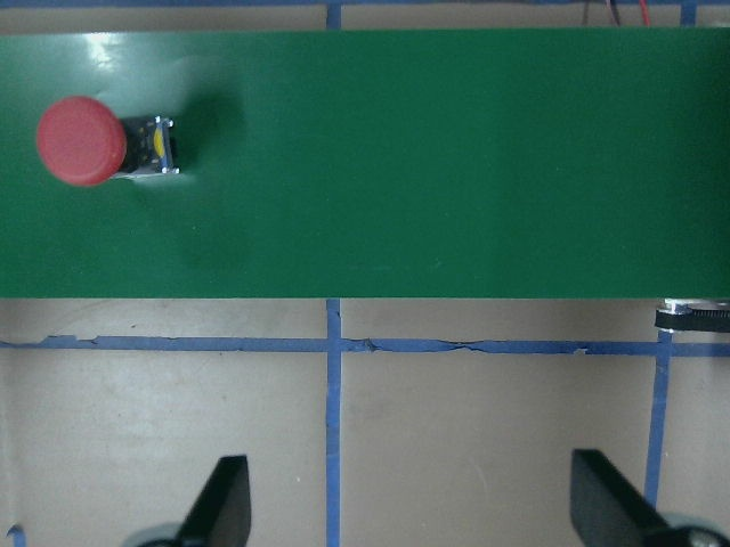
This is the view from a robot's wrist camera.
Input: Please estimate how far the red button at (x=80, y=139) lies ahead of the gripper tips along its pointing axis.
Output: around 0.105 metres
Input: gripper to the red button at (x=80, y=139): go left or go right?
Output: left
